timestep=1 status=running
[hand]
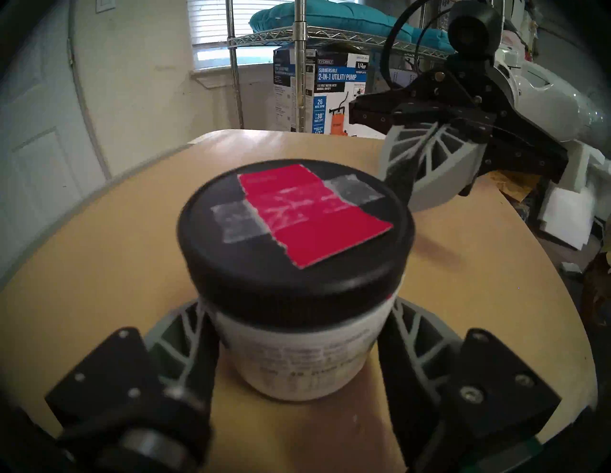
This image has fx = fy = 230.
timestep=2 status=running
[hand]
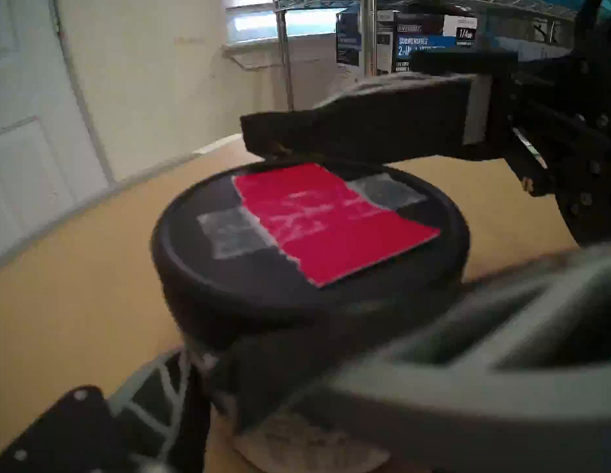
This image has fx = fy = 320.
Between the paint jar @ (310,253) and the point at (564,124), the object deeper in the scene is the point at (564,124).
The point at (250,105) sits 93.0 centimetres from the camera.
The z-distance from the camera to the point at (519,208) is 22.4 centimetres.
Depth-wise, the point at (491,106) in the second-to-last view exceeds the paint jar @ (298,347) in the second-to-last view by 5.9 centimetres.
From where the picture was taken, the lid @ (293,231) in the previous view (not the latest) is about 6.2 centimetres away.
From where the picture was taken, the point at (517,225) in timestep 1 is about 20.6 centimetres away.
